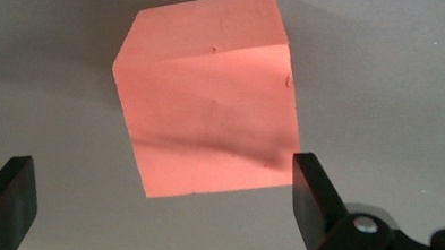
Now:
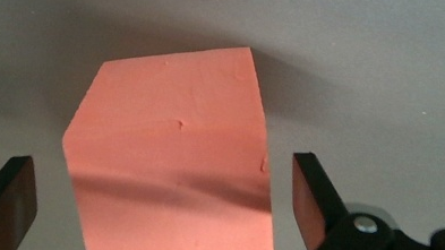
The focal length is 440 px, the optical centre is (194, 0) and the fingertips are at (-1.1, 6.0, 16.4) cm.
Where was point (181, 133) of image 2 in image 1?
[215, 56]
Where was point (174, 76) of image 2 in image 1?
[204, 15]
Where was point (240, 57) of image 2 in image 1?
out of view
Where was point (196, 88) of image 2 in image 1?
[225, 23]
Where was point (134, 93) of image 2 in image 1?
[171, 31]
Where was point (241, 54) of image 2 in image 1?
out of view
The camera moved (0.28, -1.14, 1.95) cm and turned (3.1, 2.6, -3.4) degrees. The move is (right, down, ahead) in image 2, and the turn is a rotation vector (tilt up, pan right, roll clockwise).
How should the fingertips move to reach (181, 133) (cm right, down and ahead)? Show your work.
In image 1: (215, 56)
Lens distortion: small
With the camera's turn undone = (215, 56) rotated by (-3.1, -2.6, 3.4) degrees = (191, 81)
Shift in y = 81 - 133 = -52 px
Pixels from centre = 81 - 0 = 81 px
Depth = (focal length · move down - pixels from centre · move ahead) / shift = (440 · (-1.14) - 81 · 1.95) / (-52) = (-501.6 - 157.95) / (-52) = -659.55 / (-52) = 12.7 cm
Right of the camera = (x - centre x) · depth / focal length = (181 - 194) · 12.7 / 440 = -0.4 cm
Down from the camera = (y - centre y) · depth / focal length = (133 - 0) · 12.7 / 440 = 3.8 cm
Offset = (right, down, depth) - fingertips = (-0.4, 3.8, 12.7) - (-1.1, 6.0, 16.4) = (0.7, -2.2, -3.7) cm
Would the fingertips close on that exact spot? no
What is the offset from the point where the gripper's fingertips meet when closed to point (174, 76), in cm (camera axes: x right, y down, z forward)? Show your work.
In image 1: (204, 15)
Lens distortion: small
With the camera's turn undone = (204, 15) rotated by (-3.1, -2.6, 3.4) degrees = (182, 39)
Shift in y = 39 - 76 = -37 px
Pixels from centre = 39 - 0 = 39 px
Depth = (focal length · move down - pixels from centre · move ahead) / shift = (440 · (-1.14) - 39 · 1.95) / (-37) = (-501.6 - 76.05) / (-37) = -577.65 / (-37) = 15.6 cm
Right of the camera = (x - centre x) · depth / focal length = (174 - 194) · 15.6 / 440 = -0.7 cm
Down from the camera = (y - centre y) · depth / focal length = (76 - 0) · 15.6 / 440 = 2.7 cm
Offset = (right, down, depth) - fingertips = (-0.7, 2.7, 15.6) - (-1.1, 6.0, 16.4) = (0.4, -3.3, -0.8) cm
Would the fingertips close on that exact spot? no
